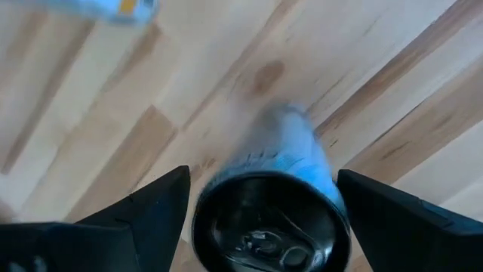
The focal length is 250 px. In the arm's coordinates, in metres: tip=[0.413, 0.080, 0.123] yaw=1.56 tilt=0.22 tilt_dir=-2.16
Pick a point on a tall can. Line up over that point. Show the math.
Tall can: pixel (270, 225)
Spot straight below the gripper: (270, 177)
Error right in the picture ≈ 0.002 m
Error up in the picture ≈ -0.011 m
Picture right, in the arm's axes = (cos(yaw), sin(yaw)) = (cos(1.56), sin(1.56)) = (0.011, 1.000)
Picture up, in the arm's axes = (-sin(yaw), cos(yaw)) = (-1.000, 0.011)
Move = error right × picture right + error up × picture up = 0.002 × (0.011, 1.000) + (-0.011) × (-1.000, 0.011) = (0.011, 0.002) m
Target = tip + move = (0.413, 0.080) + (0.011, 0.002) = (0.424, 0.082) m
Length of the move = √(0.011² + 0.002²) = 0.011 m
Already lined up (within 0.02 m)? 0.011 < 0.02, so yes
